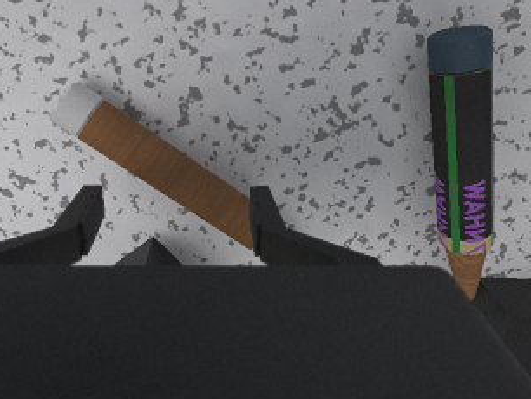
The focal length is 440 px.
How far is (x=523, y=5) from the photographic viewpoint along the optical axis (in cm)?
15.1

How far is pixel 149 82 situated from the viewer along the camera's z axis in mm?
151

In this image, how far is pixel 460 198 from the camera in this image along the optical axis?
0.16 meters

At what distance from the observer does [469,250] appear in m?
0.17

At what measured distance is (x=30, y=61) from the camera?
143 millimetres

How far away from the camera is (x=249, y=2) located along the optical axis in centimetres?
14.1

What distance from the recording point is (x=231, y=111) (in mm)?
159

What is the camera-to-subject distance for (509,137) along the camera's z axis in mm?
174

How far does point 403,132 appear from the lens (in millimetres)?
169
